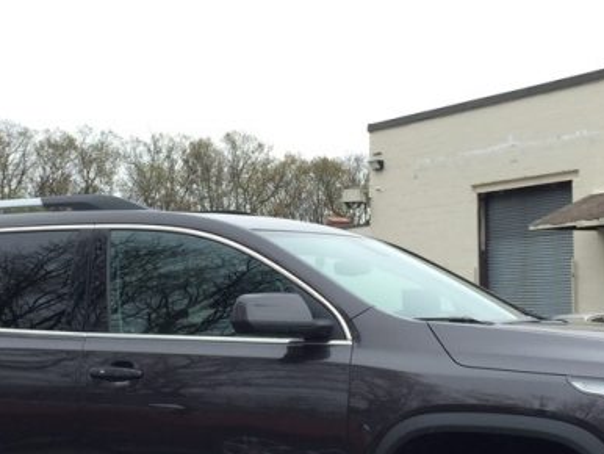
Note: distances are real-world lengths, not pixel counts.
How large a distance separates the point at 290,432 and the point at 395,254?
1.41m

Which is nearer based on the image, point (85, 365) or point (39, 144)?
point (85, 365)

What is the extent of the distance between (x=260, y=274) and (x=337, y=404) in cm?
70

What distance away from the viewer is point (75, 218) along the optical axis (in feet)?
17.8

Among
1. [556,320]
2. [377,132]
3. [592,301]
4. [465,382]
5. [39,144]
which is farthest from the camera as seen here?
[39,144]

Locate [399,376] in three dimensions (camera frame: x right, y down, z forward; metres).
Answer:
(0.34, 0.52, 4.41)

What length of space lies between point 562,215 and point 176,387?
74.6ft

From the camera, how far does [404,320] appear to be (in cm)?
456

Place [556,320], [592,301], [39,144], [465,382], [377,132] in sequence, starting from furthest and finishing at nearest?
[39,144] > [377,132] > [592,301] > [556,320] > [465,382]

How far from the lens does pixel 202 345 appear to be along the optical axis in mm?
4795

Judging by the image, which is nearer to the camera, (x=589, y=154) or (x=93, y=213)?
(x=93, y=213)

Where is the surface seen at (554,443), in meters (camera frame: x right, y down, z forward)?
(0.86, 0.73, 4.26)

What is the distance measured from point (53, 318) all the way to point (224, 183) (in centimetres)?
5078

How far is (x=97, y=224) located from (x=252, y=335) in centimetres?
102

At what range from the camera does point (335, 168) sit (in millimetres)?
57914

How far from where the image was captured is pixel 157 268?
5126 millimetres

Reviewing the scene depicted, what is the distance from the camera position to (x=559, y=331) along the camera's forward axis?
447cm

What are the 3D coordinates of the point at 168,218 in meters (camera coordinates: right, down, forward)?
(-0.55, -0.04, 5.19)

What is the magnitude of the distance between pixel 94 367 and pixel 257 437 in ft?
2.56

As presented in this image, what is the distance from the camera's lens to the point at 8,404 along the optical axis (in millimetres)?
5052

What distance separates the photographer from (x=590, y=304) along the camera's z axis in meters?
27.6

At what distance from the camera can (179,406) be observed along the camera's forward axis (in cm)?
470

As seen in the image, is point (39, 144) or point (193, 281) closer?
point (193, 281)
